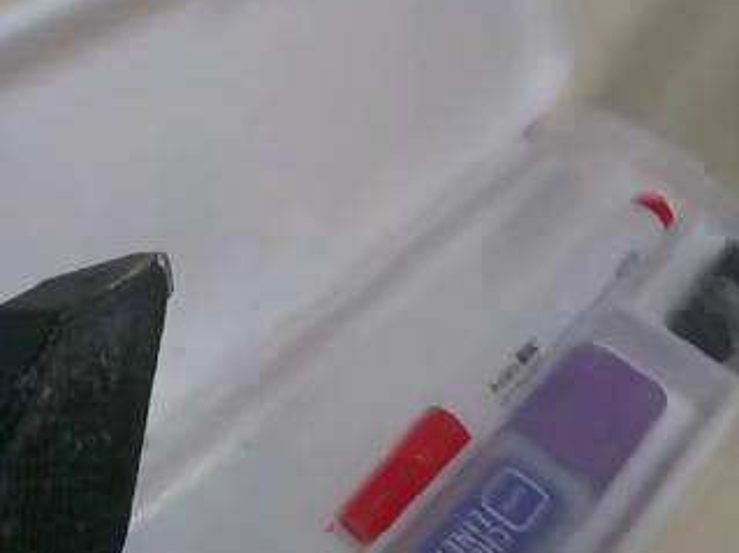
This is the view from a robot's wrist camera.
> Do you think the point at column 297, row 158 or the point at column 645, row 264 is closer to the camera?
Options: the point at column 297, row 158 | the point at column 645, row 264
the point at column 297, row 158
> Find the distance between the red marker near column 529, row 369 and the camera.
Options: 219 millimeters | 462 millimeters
219 millimeters
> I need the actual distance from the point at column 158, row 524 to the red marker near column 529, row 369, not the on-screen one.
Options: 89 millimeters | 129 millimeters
89 millimeters
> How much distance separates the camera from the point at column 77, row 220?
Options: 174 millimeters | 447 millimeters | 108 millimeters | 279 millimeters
174 millimeters
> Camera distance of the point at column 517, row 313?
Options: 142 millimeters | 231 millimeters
231 millimeters
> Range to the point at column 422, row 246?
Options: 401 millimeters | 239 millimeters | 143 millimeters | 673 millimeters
239 millimeters
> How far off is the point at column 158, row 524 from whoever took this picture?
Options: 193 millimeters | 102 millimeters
193 millimeters
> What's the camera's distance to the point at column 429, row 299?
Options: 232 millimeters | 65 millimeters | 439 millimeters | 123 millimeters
232 millimeters
